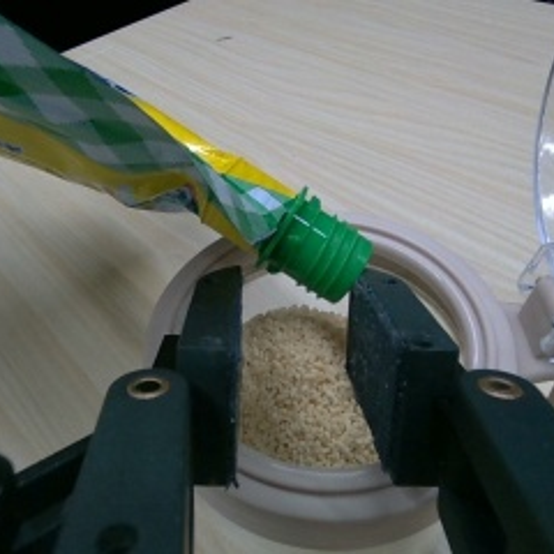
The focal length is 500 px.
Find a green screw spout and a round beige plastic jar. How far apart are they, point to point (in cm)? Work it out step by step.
Green screw spout: pixel (322, 248), depth ≈ 9.5 cm
Round beige plastic jar: pixel (469, 312), depth ≈ 10.8 cm
Difference across the image ≈ 3.6 cm
Depth difference = 10.8 − 9.5 = 1.3 cm
Total distance = √(difference across the image² + depth difference²) = √(3.6² + 1.3²) = 3.8 cm
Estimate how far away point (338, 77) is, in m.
0.380
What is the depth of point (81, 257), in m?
0.270
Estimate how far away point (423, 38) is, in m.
0.414
